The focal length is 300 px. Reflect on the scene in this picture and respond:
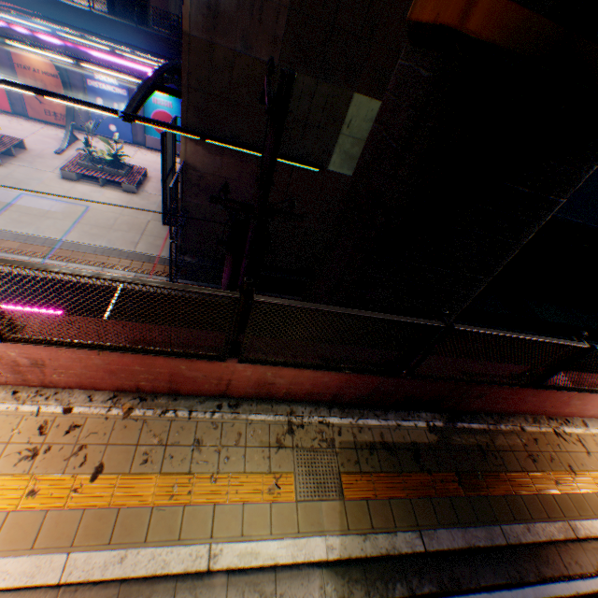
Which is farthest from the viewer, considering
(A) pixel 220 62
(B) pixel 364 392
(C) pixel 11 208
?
(C) pixel 11 208

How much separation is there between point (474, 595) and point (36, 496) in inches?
215

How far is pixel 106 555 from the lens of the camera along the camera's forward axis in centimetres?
308

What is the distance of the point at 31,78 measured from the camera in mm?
19391

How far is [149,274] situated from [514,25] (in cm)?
1456

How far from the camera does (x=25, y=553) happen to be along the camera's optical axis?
293 centimetres

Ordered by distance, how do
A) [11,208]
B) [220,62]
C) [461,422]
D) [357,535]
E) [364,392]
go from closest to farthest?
[357,535]
[364,392]
[461,422]
[220,62]
[11,208]

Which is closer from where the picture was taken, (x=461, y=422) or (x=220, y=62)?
(x=461, y=422)

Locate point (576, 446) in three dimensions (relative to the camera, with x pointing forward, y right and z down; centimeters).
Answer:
(595, 552, 293)

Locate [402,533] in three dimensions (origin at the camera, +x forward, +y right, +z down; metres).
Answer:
(3.98, 1.38, 3.13)

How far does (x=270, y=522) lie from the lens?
366cm

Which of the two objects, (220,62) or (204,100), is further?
(204,100)

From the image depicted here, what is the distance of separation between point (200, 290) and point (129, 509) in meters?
2.68

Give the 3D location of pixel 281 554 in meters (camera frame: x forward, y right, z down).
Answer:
(3.48, -0.20, 2.97)

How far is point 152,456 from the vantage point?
3.80m

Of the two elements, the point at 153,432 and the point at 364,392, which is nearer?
the point at 153,432

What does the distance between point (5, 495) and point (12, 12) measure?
2113 cm

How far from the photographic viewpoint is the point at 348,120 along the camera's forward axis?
12094 millimetres

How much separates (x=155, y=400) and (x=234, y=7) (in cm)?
1198

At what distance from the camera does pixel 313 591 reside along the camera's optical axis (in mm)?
3479

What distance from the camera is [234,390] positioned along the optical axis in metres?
4.45

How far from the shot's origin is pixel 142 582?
3.15 m

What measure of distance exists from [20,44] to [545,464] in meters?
19.7
